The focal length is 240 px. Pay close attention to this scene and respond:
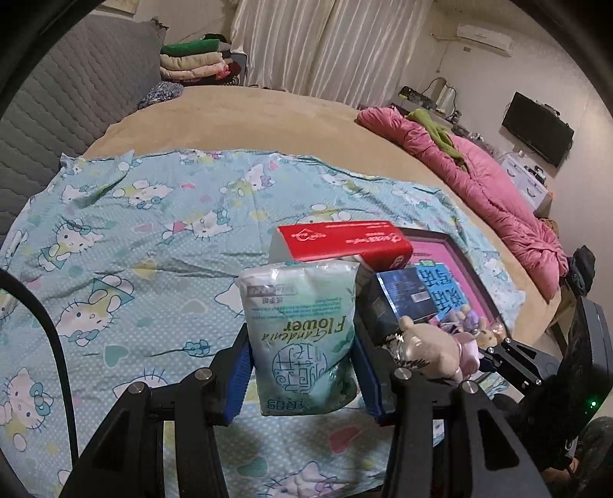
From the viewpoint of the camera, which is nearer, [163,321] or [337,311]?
[337,311]

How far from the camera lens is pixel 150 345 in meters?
0.202

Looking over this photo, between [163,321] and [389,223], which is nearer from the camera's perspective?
[163,321]

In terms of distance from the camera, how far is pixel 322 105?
1259mm

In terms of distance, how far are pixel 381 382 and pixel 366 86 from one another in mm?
3361

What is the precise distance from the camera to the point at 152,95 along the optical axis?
79.2 centimetres

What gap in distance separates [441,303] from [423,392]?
352mm

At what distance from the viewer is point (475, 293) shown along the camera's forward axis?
403 mm

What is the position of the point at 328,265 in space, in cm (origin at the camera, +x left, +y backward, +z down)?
(-1.1, -10.4, -0.1)

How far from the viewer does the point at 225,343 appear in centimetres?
23.3

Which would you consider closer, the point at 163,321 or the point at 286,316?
the point at 286,316

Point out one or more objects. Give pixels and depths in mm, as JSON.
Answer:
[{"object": "cartoon-print sheet", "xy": [126, 237], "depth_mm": 276}, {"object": "pale green tissue pack", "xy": [302, 340], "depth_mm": 97}]

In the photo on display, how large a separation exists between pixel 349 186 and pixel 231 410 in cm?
55.3

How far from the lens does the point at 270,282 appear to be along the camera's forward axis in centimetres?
9.9

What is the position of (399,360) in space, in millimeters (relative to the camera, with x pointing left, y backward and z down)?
(-61, -135, 60)

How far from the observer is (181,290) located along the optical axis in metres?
0.264

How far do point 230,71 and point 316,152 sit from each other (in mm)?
1474

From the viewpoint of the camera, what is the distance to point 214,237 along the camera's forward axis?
32.9 cm
